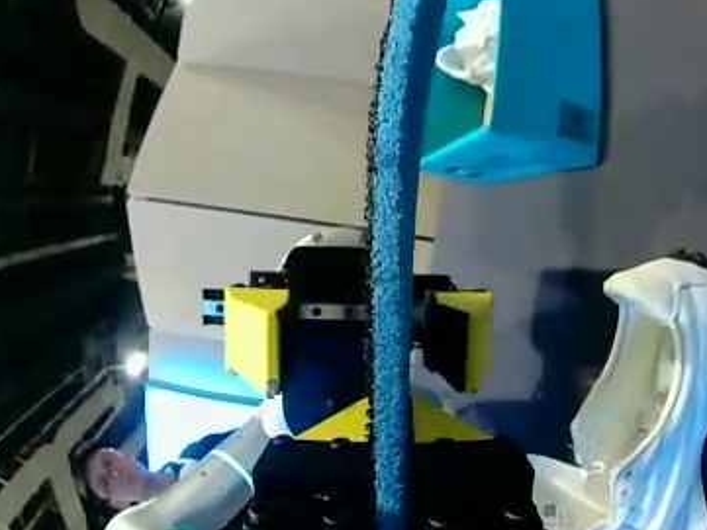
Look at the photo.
Need depth of the spot at [282, 235] from the camera. In feet, please. Roughly is fine. Leave out the unit. Answer: 6
Need depth of the spot at [157, 413] from the camera. In feet, please. Roughly is fine. Leave out the unit. Answer: 6
Need depth of the spot at [192, 249] from the camera. In feet, please. Roughly is fine. Leave out the unit. Answer: 6
Need depth of the spot at [310, 171] from the camera. In feet, please. Roughly is fine. Leave out the unit. Answer: 6
Need depth of the spot at [253, 157] from the camera. In feet, please. Roughly is fine. Leave out the unit. Answer: 6
